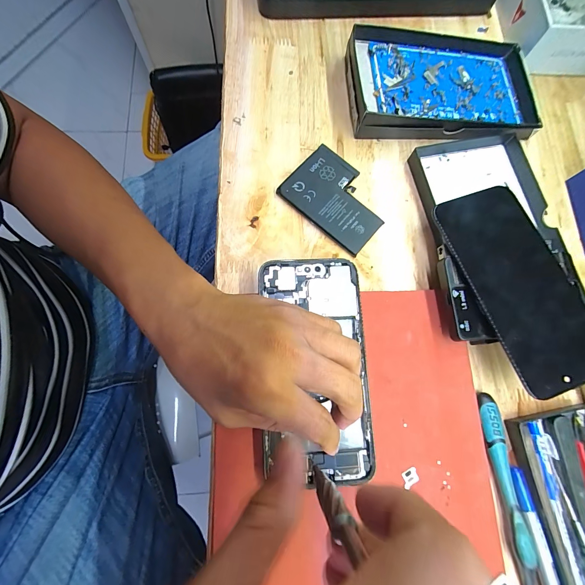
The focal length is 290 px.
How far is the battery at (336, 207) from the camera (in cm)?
25.7
